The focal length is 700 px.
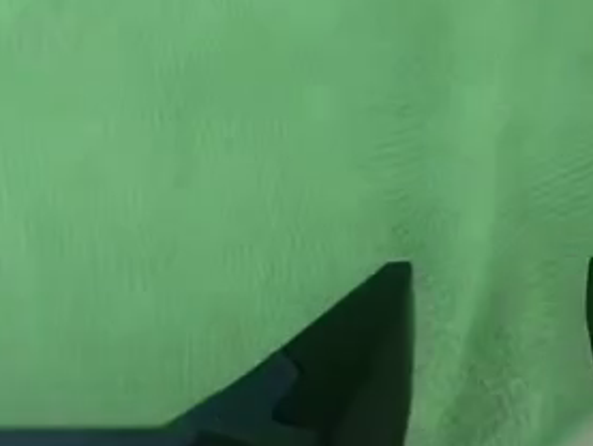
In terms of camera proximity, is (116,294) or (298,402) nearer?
(298,402)

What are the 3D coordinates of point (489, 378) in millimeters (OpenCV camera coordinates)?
(35, 29, 125)

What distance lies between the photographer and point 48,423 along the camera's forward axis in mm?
120

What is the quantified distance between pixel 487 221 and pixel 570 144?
0.03 m

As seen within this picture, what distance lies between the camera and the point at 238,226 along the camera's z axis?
12.8 cm

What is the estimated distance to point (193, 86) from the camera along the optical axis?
133mm

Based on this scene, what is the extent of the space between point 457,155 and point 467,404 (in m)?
0.05

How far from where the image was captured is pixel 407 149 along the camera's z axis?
0.13 m

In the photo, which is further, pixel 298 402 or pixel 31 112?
pixel 31 112

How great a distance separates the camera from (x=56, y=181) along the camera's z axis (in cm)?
12.8

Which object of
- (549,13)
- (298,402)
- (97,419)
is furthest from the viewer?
(549,13)

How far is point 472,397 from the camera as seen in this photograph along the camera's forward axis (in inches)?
4.90

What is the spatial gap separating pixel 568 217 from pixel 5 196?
0.335 feet

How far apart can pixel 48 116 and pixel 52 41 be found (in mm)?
14

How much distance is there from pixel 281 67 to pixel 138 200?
36 mm

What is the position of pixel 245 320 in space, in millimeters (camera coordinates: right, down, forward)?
(-8, 17, 125)

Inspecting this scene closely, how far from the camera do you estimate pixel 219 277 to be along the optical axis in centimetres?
12.6

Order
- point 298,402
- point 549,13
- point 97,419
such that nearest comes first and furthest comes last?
point 298,402 < point 97,419 < point 549,13

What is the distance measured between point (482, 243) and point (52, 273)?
0.247 feet

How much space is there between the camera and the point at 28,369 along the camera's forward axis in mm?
121

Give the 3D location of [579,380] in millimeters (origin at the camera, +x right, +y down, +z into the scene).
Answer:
(53, 30, 126)

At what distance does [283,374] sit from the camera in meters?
0.07
